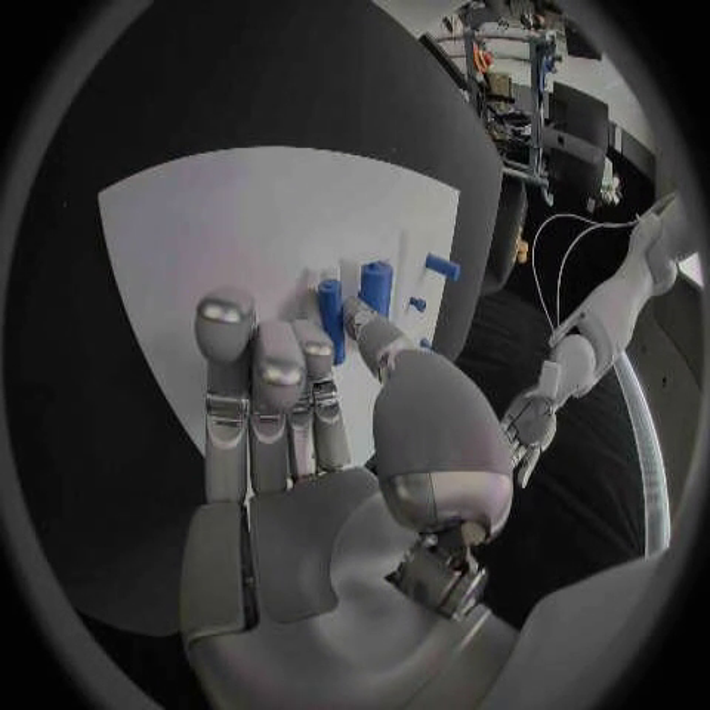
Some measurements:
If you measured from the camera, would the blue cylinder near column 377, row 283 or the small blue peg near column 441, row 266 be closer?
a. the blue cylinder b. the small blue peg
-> a
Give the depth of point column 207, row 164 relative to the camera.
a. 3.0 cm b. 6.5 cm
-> b
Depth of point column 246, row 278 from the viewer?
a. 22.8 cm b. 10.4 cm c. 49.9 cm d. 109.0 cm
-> b
